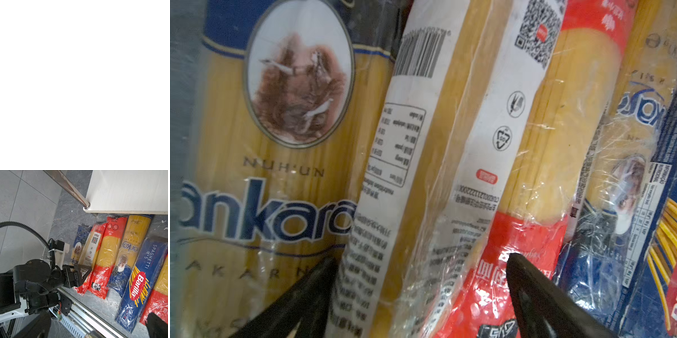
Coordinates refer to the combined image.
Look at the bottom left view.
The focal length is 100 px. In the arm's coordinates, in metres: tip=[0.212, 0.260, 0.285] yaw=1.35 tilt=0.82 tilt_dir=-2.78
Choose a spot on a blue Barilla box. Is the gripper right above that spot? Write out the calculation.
Blue Barilla box: at (139, 281)
Where the gripper would land: (137, 291)
Error right in the image ≈ 0.008 m
Error up in the image ≈ 0.027 m
Image right, in the arm's axes = (cos(yaw), sin(yaw)) = (cos(1.35), sin(1.35)) = (0.219, 0.976)
Image up, in the arm's axes = (-sin(yaw), cos(yaw)) = (-0.976, 0.219)
Move = error right * image right + error up * image up = 0.008 * (0.219, 0.976) + 0.027 * (-0.976, 0.219) = (-0.025, 0.014) m
Goal = tip + move = (0.212, 0.260) + (-0.025, 0.014) = (0.187, 0.274) m
Length of the move = sqrt((-0.025)^2 + 0.014^2) = 0.029 m
Lined up (within 0.02 m)? 0.029 >= 0.02, so no
